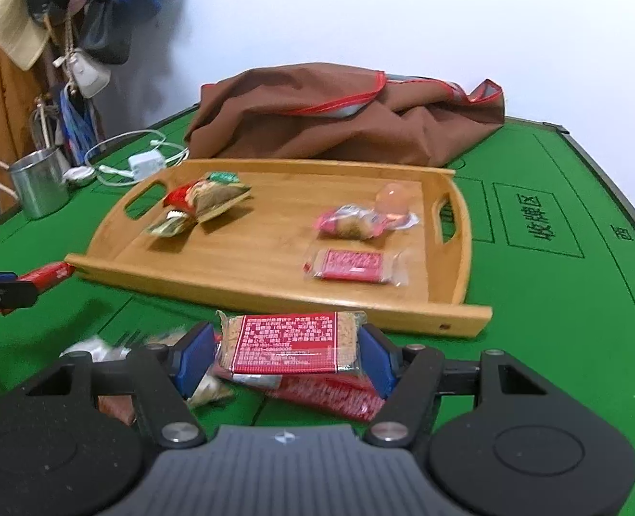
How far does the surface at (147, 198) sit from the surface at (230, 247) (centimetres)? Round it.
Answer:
21
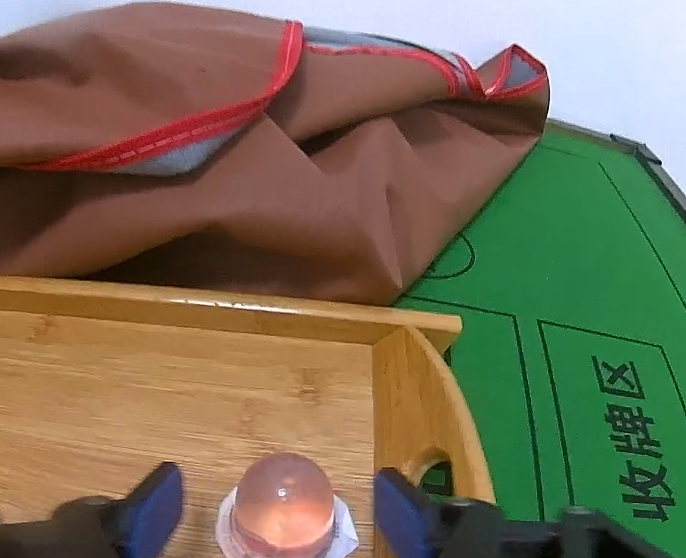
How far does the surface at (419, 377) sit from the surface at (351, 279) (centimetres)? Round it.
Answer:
6
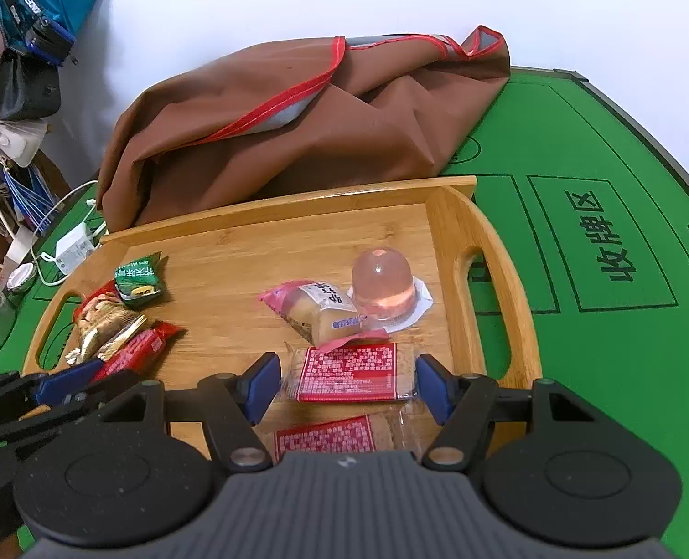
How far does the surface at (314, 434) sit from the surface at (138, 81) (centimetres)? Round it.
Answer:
91
